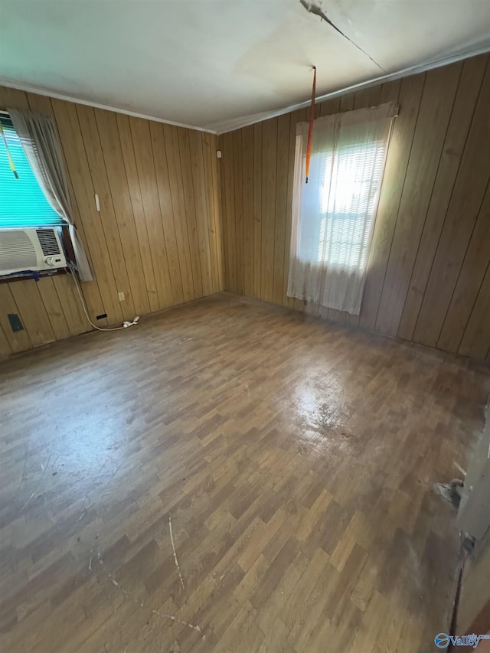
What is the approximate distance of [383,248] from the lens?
268 centimetres

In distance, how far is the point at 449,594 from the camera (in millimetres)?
1003

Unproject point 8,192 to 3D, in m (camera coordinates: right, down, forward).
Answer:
(-2.19, -1.24, 2.43)

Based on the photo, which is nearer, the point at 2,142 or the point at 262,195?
the point at 2,142

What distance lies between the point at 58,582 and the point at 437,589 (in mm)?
1504

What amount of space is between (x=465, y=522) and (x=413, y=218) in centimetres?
236

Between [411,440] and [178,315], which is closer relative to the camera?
[411,440]

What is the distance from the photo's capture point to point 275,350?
8.94 feet

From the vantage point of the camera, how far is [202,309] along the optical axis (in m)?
3.90

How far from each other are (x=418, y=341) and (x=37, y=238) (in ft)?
13.1

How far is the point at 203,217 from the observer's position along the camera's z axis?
13.2ft

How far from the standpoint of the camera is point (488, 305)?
2.25m

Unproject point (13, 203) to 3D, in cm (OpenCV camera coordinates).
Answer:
(-219, -117, 248)

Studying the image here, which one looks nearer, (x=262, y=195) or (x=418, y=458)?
(x=418, y=458)

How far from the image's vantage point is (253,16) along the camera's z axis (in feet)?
4.90

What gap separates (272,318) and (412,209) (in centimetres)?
186

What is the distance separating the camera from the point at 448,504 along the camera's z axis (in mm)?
1313

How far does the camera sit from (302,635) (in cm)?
91

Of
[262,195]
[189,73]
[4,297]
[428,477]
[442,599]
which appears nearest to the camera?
[442,599]

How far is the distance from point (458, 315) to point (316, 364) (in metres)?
1.38

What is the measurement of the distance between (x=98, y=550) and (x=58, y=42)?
2.97 meters

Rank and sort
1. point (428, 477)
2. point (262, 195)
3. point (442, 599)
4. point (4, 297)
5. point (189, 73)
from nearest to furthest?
1. point (442, 599)
2. point (428, 477)
3. point (189, 73)
4. point (4, 297)
5. point (262, 195)

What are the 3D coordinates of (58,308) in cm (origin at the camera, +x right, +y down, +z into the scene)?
(-207, -20, 292)
